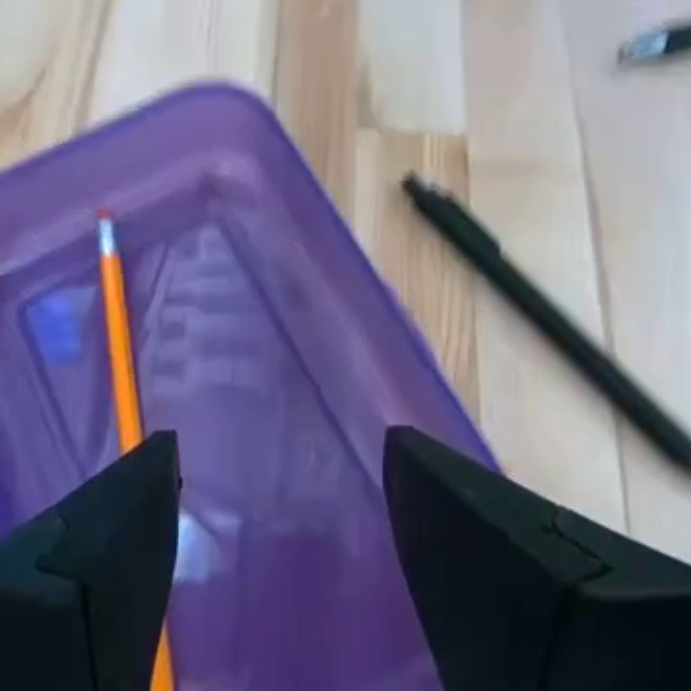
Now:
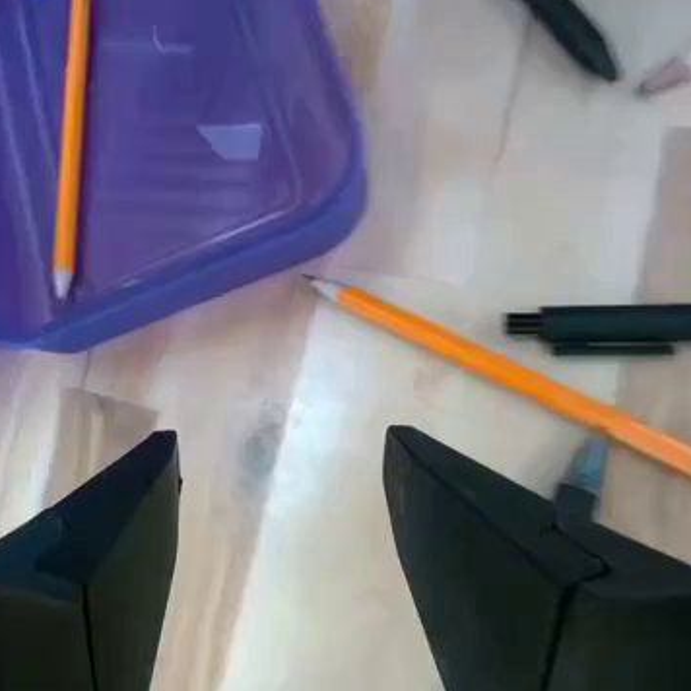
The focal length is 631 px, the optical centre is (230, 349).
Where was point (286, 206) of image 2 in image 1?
hidden
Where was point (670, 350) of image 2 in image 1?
out of view
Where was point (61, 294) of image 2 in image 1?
out of view
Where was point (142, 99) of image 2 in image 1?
[229, 490]
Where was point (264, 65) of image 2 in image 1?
[370, 451]
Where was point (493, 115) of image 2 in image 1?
[623, 510]
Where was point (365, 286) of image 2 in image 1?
out of view
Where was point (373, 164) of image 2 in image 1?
hidden
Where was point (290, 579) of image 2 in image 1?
out of view
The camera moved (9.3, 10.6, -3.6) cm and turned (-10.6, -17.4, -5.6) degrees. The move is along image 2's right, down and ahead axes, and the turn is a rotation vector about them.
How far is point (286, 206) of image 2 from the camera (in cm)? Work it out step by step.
Same point in image 1: hidden, so can't triangulate
Estimated depth ≈ 21.1 cm
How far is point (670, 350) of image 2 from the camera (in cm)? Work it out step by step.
Same point in image 1: out of view, so can't triangulate
Estimated depth ≈ 16.6 cm
